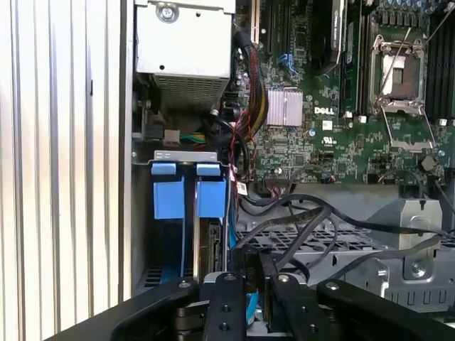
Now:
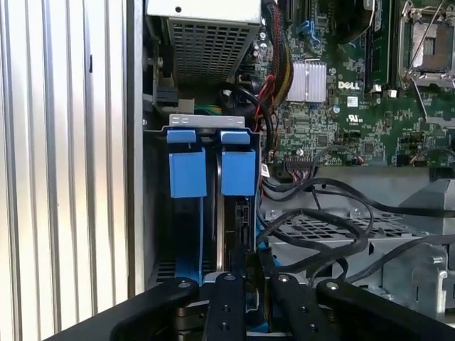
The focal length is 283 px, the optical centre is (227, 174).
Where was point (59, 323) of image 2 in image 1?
[59, 323]
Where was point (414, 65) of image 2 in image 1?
[384, 92]
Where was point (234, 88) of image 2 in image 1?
[215, 119]
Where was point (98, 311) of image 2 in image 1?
[95, 312]
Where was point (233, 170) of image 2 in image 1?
[207, 196]
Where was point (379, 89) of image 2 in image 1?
[350, 115]
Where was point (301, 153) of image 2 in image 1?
[279, 172]
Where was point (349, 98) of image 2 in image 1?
[324, 122]
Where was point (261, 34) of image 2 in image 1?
[244, 65]
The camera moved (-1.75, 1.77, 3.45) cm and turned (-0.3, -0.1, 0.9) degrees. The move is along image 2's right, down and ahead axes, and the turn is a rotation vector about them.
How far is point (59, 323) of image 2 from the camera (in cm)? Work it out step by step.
Same point in image 1: (59, 323)
Lens distortion: small
Without the rotation = (59, 323) rotated by (0.3, 0.1, -0.9) degrees = (62, 324)
Shift in x = 62 − 59 = 3 px, too small to triangulate
Estimated depth ≈ 29.7 cm
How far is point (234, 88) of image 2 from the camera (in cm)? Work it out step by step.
Same point in image 1: (215, 119)
Lens distortion: small
Without the rotation = (215, 119) rotated by (0.3, 0.1, -0.9) degrees = (215, 118)
Shift in y = 118 − 88 = 30 px
Pixels from centre = 118 − 174 = -56 px
Depth = (focal length × move down − pixels from centre × move ahead) ÷ shift = (283 × 1.77 − (-56) × 3.45) ÷ 30 = (500.91 − (-193.2)) ÷ 30 = 694.11 ÷ 30 = 23.1 cm
